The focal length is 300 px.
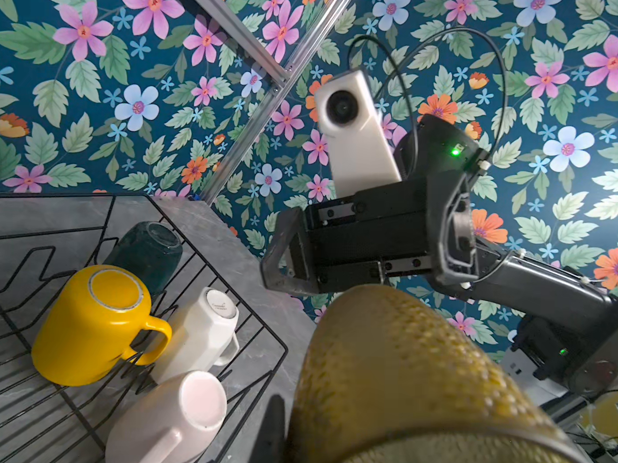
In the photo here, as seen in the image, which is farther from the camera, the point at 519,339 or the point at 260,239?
the point at 260,239

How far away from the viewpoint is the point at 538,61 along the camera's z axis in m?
0.686

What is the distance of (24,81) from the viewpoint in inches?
15.02

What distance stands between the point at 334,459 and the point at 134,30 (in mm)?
579

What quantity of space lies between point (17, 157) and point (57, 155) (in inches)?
2.09

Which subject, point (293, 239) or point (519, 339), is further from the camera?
point (519, 339)

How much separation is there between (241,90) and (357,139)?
0.621 metres

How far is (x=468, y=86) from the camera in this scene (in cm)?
73.0

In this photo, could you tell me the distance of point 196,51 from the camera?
0.558 m

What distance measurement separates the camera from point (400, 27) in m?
0.764

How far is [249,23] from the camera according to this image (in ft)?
2.004

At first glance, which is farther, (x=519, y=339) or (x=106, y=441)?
(x=519, y=339)

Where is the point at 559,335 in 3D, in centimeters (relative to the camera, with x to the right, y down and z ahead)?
(32.6, 12.8, 39.3)

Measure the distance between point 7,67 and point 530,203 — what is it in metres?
0.965

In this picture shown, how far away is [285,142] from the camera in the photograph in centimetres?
87.8

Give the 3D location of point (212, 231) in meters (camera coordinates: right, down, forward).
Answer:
(-0.269, 0.003, 0.811)

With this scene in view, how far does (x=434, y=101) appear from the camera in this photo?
75.5cm

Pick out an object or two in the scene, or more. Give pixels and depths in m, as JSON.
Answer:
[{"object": "green mug", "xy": [146, 254], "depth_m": 0.357}]
